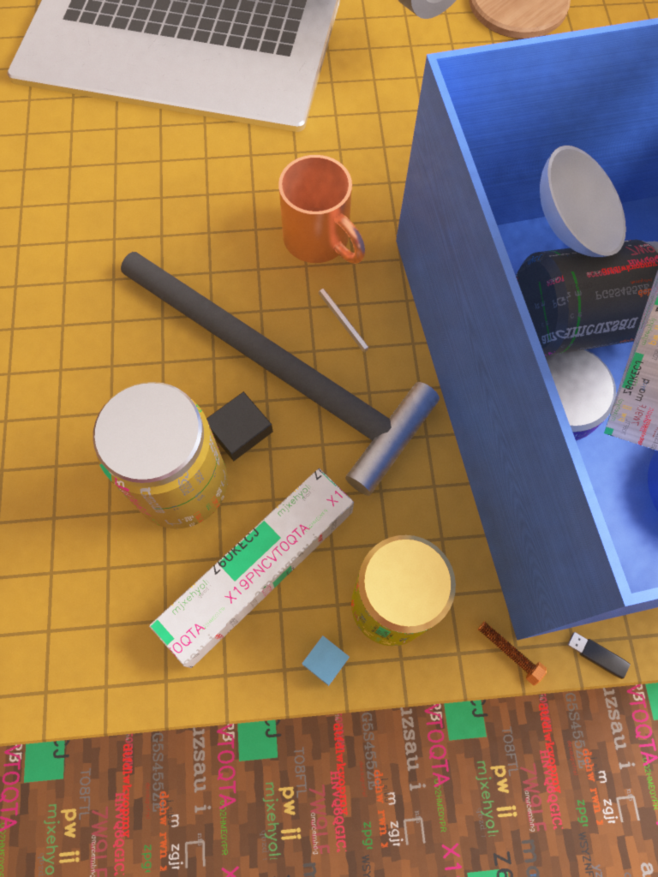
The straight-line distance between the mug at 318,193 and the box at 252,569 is 37.9cm.
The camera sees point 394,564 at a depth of 48.0cm.
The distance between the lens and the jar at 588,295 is 56.5cm.
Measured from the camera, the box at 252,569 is 56.3cm away.
